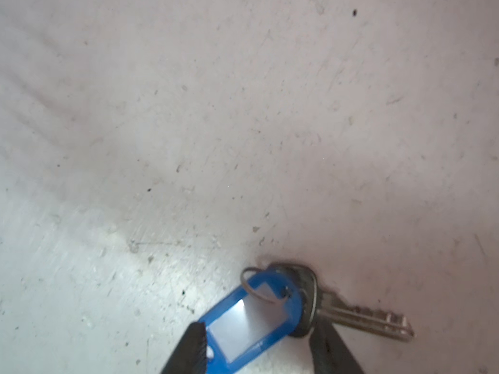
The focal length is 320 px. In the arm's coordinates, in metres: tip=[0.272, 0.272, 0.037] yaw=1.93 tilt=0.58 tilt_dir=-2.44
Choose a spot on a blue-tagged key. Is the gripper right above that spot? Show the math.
Blue-tagged key: at (252, 318)
Where the gripper would land: (265, 306)
Gap right in the picture: about -0.005 m
Gap up in the picture: about -0.005 m
Picture right, in the arm's axes = (cos(yaw), sin(yaw)) = (cos(1.93), sin(1.93)) = (-0.352, 0.936)
Picture up, in the arm's axes = (-sin(yaw), cos(yaw)) = (-0.936, -0.352)
Move = gap right * picture right + gap up * picture up = -0.005 * (-0.352, 0.936) + (-0.005) * (-0.936, -0.352) = (0.006, -0.003) m
Goal = tip + move = (0.272, 0.272) + (0.006, -0.003) = (0.278, 0.269) m
Length of the move = sqrt(0.006^2 + (-0.003)^2) = 0.007 m
Lined up (within 0.02 m)? 0.007 < 0.02, so yes
